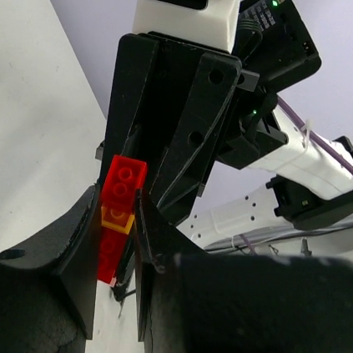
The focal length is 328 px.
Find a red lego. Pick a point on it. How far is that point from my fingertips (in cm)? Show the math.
Where the fingertips would meet: at (117, 193), depth: about 14.9 cm
Red lego: at (123, 183), depth: about 14.8 cm
Forward = object depth - fingertip depth = 14.8 - 14.9 = -0.1 cm
Right of the fingertips: about 0.2 cm
Down from the fingertips: about -0.4 cm
Straight-line distance = sqrt(forward^2 + right^2 + down^2) = sqrt((-0.1)^2 + 0.2^2 + (-0.4)^2) = 0.5 cm
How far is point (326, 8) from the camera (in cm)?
64.0
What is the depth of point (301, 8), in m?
0.65
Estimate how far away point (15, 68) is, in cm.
54.1
